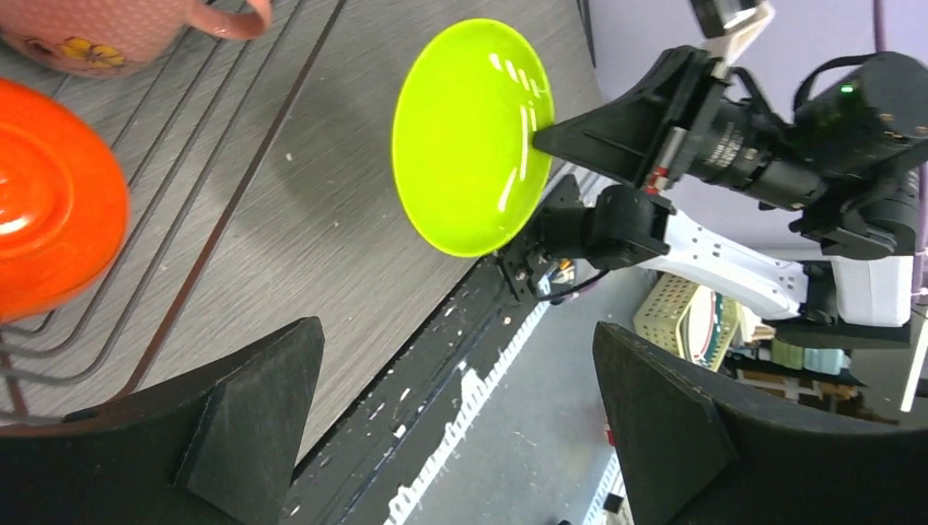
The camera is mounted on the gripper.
- Ignoring left-right and up-down, how far ahead of the fingers along the approach axis is the glossy round lime green plate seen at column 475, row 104?
- 0.20 m
- Estimate the left/right move needed to align the gripper with the glossy round lime green plate.
- right by 0.01 m
